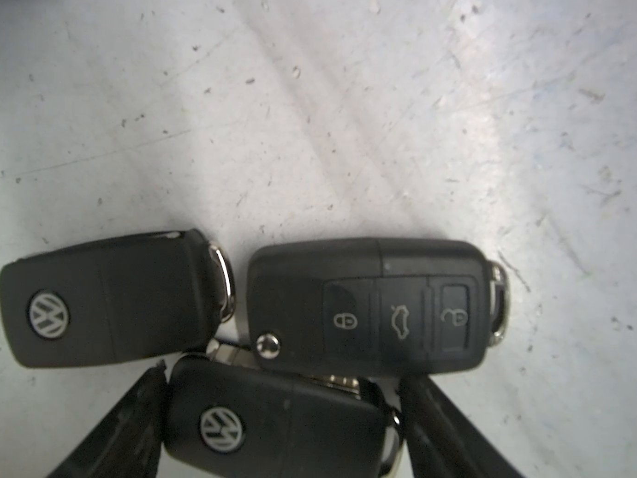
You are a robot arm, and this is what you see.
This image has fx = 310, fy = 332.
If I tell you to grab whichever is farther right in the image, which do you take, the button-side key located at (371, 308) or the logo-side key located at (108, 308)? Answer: the button-side key
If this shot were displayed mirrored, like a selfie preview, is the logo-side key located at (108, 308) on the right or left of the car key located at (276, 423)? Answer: right
